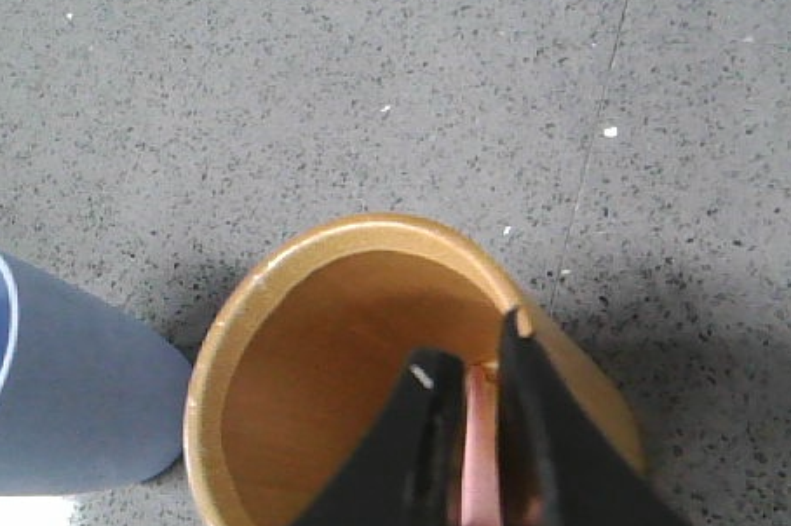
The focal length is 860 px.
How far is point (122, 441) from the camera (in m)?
0.299
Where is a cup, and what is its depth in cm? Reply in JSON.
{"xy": [46, 392], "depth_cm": 25.9}
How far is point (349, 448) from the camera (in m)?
0.238
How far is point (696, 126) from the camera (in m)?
0.320
